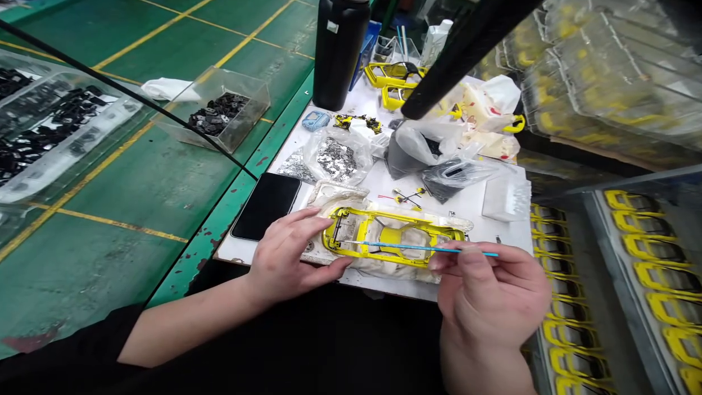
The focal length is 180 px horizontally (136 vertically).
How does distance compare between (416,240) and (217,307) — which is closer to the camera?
(217,307)

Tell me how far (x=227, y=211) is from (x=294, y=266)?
0.662 feet

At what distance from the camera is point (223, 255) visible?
261 mm

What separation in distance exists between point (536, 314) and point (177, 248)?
454mm

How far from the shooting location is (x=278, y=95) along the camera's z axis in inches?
17.31

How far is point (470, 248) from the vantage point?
171 millimetres

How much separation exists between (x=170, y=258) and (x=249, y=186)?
19.5cm

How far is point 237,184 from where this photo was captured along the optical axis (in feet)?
1.050

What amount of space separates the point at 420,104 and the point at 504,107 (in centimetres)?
45.1

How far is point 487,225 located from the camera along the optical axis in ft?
1.378

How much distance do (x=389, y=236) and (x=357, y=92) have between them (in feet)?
1.682

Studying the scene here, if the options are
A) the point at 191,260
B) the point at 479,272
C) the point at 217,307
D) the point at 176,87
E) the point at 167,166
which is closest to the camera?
the point at 479,272

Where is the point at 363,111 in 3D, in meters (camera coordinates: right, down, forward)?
(0.029, -0.293, 0.469)

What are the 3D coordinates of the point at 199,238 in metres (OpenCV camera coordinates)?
(-0.253, 0.091, 0.272)

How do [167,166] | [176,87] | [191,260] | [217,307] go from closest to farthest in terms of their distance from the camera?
[217,307] → [191,260] → [167,166] → [176,87]

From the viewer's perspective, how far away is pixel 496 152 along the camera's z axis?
1.551ft

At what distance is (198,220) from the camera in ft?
0.923

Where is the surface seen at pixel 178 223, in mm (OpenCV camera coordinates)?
(-290, 58, 272)

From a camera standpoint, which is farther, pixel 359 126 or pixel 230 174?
pixel 359 126

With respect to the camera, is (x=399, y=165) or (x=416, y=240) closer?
(x=416, y=240)

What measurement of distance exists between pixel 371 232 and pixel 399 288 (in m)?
0.136

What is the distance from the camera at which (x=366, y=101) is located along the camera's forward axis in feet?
1.610

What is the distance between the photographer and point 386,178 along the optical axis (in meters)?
0.396
